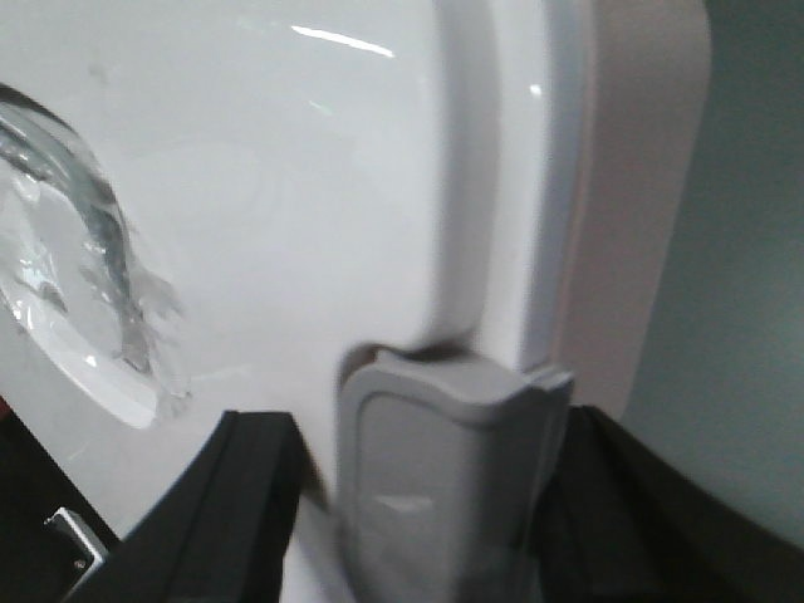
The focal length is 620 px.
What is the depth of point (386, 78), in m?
0.075
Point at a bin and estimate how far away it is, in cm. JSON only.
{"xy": [277, 189], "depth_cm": 9.4}
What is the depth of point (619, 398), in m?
0.116
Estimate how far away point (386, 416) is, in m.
0.090
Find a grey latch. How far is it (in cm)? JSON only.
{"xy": [440, 484], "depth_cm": 8.7}
